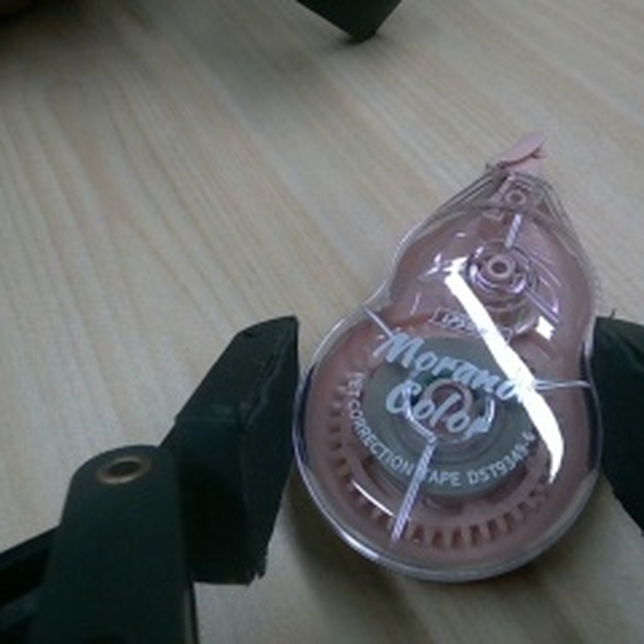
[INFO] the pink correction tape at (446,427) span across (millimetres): 43
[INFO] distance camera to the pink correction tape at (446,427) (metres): 0.083
